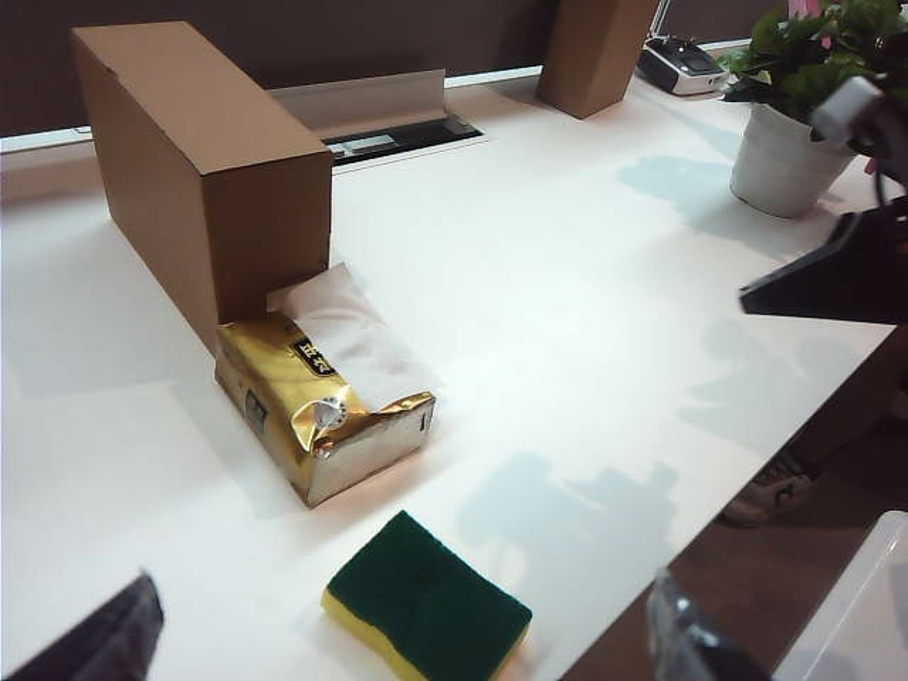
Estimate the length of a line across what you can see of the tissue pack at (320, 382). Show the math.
Physical span ≈ 13.9 cm
Edge pixels: (269, 312), (382, 467)
Apparent span = √((382 - 269)² + (467 - 312)²) = 192 px
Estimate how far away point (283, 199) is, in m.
0.43
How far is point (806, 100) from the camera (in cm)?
77.9
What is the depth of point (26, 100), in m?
0.63
